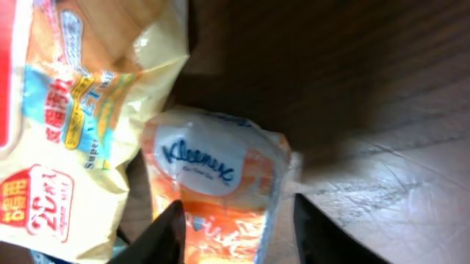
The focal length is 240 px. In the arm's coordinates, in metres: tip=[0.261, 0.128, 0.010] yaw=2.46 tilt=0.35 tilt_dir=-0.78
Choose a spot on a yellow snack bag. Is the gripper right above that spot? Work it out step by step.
Yellow snack bag: at (66, 110)
Going straight down, the gripper lands at: (232, 218)
Gap right in the picture ~ -0.068 m
Gap up in the picture ~ 0.040 m
Picture right, in the arm's axes = (cos(yaw), sin(yaw)) = (cos(2.46), sin(2.46)) = (-0.777, 0.630)
Picture up, in the arm's axes = (-sin(yaw), cos(yaw)) = (-0.630, -0.777)
Move = gap right * picture right + gap up * picture up = -0.068 * (-0.777, 0.630) + 0.040 * (-0.630, -0.777) = (0.028, -0.074) m
New position = tip + move = (0.261, 0.128) + (0.028, -0.074) = (0.289, 0.054) m
Distance to move = sqrt(0.028**2 + (-0.074)**2) = 0.079 m
Lined up (within 0.02 m)? 0.079 >= 0.02, so no
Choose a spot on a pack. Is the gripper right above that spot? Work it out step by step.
Pack: at (220, 183)
Going straight down, the gripper lands at: (232, 218)
Gap right in the picture ~ -0.002 m
Gap up in the picture ~ 0.019 m
Picture right, in the arm's axes = (cos(yaw), sin(yaw)) = (cos(2.46), sin(2.46)) = (-0.777, 0.630)
Picture up, in the arm's axes = (-sin(yaw), cos(yaw)) = (-0.630, -0.777)
Move = gap right * picture right + gap up * picture up = -0.002 * (-0.777, 0.630) + 0.019 * (-0.630, -0.777) = (-0.010, -0.016) m
New position = tip + move = (0.261, 0.128) + (-0.010, -0.016) = (0.251, 0.112) m
Distance to move = sqrt((-0.010)**2 + (-0.016)**2) = 0.019 m
Lined up (within 0.02 m)? 0.019 < 0.02, so yes
